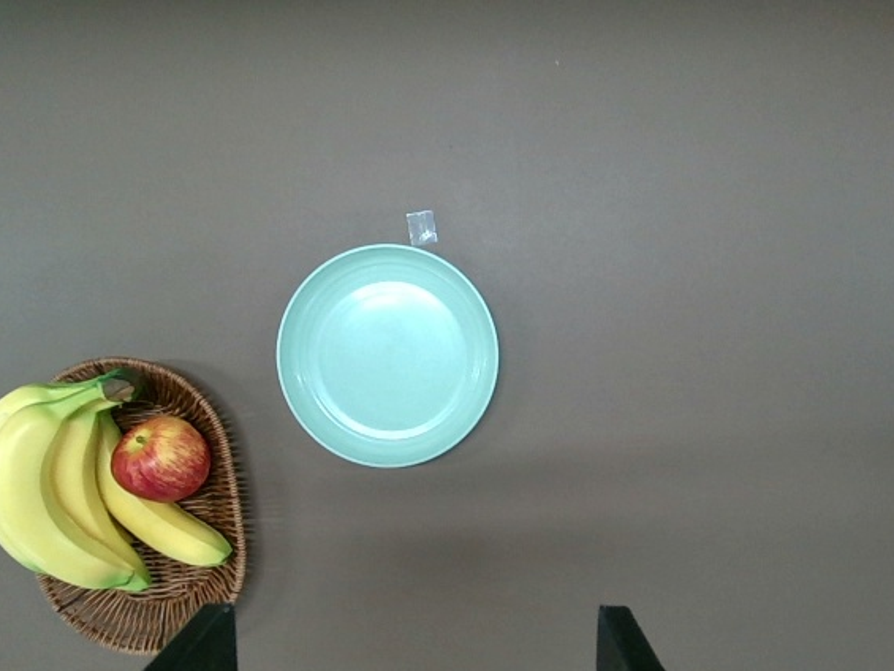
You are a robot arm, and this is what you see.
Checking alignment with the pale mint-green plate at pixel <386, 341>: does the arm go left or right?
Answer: Left.
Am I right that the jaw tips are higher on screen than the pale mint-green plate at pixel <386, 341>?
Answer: No.
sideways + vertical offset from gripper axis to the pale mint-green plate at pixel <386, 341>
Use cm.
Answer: 5.5 cm to the left; 6.9 cm up.
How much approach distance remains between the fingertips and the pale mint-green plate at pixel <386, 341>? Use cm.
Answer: Around 40.2 cm.
